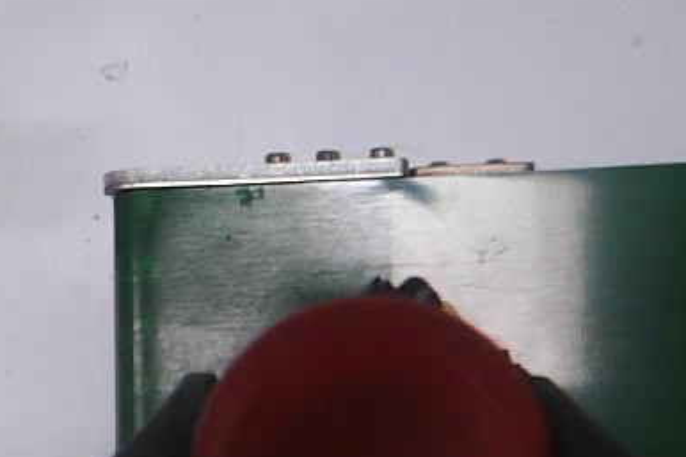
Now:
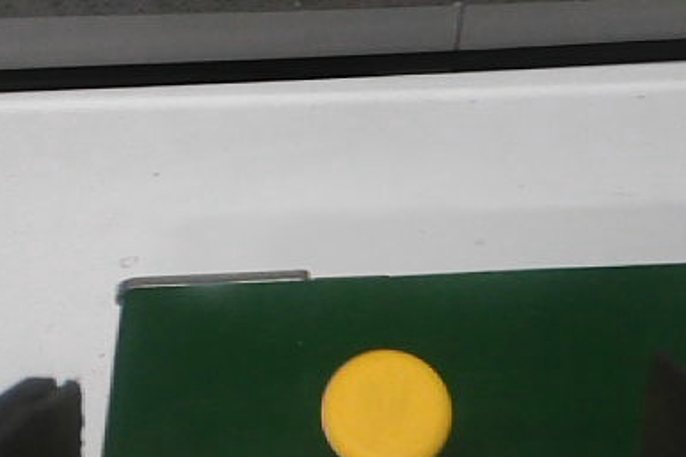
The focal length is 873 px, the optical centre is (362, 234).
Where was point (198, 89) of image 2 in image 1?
out of view
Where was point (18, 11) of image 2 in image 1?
out of view
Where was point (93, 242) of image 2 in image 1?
[63, 42]
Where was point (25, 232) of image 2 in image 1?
out of view
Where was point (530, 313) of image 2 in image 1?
out of view
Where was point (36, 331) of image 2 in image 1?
out of view
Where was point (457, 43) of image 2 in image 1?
out of view
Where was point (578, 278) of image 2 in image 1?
out of view
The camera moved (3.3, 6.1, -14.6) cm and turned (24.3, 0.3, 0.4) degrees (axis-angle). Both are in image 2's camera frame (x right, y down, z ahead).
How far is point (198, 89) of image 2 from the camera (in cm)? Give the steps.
In image 1: out of view, so can't triangulate
Estimated depth ≈ 50.3 cm
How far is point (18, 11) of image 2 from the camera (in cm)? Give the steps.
In image 1: out of view, so can't triangulate
Estimated depth ≈ 45.2 cm
